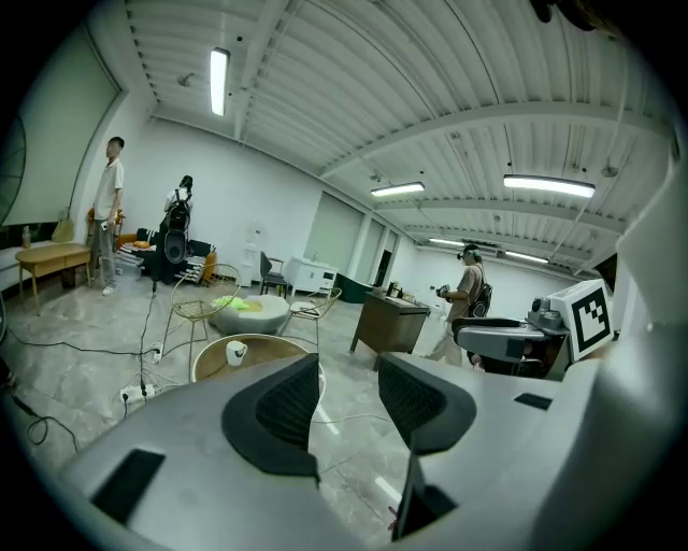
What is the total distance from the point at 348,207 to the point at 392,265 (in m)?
2.43

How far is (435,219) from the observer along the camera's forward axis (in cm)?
390.5

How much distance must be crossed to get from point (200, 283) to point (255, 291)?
3.154 ft

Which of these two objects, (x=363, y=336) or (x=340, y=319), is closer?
(x=363, y=336)

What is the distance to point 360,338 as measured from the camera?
5.716ft

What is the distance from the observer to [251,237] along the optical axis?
2.71m

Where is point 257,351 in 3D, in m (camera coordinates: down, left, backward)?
(0.450, 0.527, -0.832)

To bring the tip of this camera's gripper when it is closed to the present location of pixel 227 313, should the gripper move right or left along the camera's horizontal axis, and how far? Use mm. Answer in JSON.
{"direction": "left", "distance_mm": 1067}

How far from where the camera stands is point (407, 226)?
16.760 ft

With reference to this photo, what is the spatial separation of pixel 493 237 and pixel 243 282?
5778mm

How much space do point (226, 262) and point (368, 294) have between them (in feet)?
8.98

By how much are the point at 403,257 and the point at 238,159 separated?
5378mm

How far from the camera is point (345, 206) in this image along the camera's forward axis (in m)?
4.09

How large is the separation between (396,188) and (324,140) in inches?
57.61

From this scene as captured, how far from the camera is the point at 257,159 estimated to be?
2498 millimetres

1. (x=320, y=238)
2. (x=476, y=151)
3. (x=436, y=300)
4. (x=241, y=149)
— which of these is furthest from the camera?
(x=436, y=300)

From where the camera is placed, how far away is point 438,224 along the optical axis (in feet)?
13.79

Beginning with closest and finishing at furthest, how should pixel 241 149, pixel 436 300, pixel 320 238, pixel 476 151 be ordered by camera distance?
1. pixel 476 151
2. pixel 241 149
3. pixel 320 238
4. pixel 436 300

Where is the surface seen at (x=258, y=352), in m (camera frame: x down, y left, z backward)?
(0.458, 0.522, -0.835)

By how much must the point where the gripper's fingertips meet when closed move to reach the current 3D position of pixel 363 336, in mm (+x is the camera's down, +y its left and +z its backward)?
(621, -177, -1601)

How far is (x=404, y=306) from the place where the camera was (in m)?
1.52

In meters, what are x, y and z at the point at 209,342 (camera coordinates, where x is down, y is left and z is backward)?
(0.585, 1.189, -1.088)

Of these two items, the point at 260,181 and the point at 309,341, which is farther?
the point at 260,181

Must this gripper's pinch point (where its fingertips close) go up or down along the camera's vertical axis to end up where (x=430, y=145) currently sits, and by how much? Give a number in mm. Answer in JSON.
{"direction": "up", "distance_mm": 1755}

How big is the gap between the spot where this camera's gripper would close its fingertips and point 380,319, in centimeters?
156.7

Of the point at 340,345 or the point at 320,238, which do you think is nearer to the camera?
the point at 340,345

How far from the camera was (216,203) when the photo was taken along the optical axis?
230.3 centimetres
